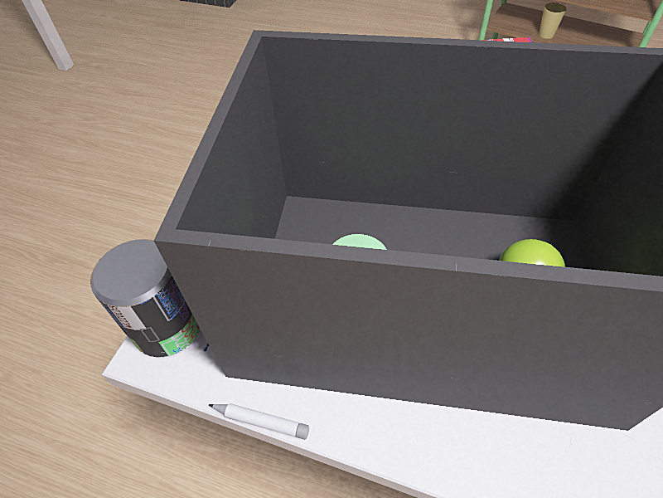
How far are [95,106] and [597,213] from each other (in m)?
1.906

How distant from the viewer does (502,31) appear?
1813mm

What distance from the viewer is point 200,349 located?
50.0cm

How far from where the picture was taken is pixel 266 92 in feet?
1.598

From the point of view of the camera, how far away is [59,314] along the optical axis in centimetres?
131.5

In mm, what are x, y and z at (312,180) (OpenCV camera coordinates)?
(-24, -85, 596)

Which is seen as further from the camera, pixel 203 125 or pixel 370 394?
pixel 203 125

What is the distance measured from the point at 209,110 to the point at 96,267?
1540 millimetres

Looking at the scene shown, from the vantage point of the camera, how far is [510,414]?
17.59 inches

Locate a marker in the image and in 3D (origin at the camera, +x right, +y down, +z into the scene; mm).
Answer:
(263, 420), at (-62, 157, 440)

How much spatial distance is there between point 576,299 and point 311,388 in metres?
0.268

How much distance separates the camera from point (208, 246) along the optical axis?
11.91 inches

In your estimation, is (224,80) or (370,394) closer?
(370,394)

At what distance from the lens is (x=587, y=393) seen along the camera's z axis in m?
0.388

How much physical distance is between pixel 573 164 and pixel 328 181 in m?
0.276

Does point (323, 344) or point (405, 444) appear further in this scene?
point (405, 444)

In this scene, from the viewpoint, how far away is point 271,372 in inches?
17.81

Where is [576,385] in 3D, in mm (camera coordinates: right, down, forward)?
(194, 108, 379)
